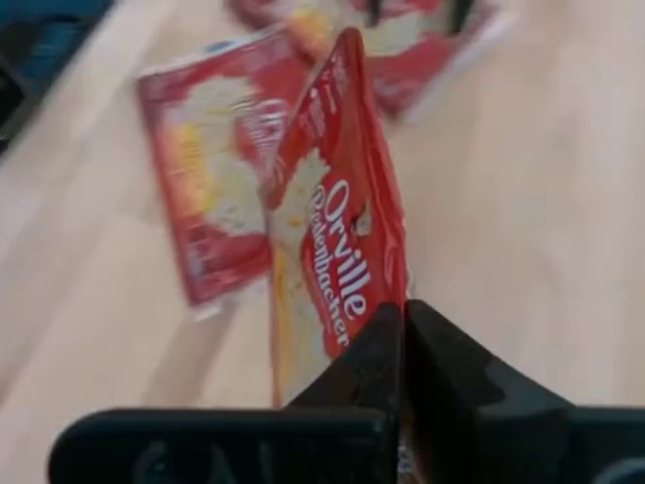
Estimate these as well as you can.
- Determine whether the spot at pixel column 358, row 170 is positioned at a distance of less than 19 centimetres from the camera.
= yes
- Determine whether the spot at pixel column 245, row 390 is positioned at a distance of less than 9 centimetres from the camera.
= no
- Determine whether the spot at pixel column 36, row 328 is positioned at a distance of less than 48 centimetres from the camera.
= yes
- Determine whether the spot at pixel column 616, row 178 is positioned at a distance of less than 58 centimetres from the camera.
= yes
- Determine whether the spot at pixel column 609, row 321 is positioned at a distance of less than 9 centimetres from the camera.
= no
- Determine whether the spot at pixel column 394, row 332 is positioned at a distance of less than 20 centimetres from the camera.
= yes
